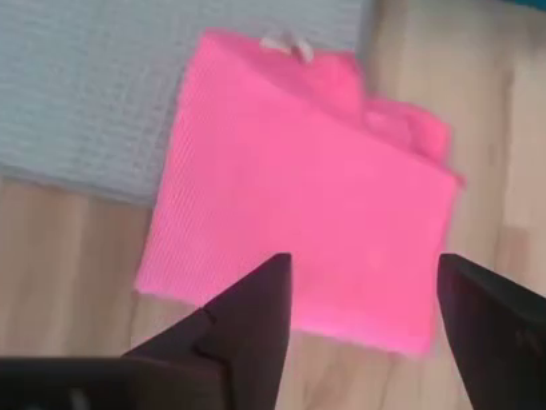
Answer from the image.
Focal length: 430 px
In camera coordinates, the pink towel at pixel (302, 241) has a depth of 10.3 inches.
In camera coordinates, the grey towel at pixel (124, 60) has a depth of 10.2 inches.
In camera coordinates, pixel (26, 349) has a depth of 9.6 inches.
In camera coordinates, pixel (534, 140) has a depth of 11.6 inches.
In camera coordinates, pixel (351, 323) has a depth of 10.3 inches.
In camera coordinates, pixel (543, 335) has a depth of 2.4 inches.
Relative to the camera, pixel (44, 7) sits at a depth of 10.0 inches.
